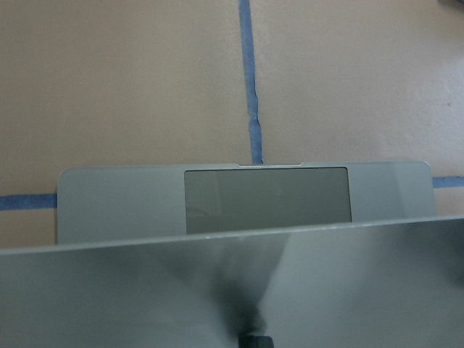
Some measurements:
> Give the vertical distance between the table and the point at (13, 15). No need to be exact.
About 0.00 metres
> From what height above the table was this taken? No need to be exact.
About 0.26 metres
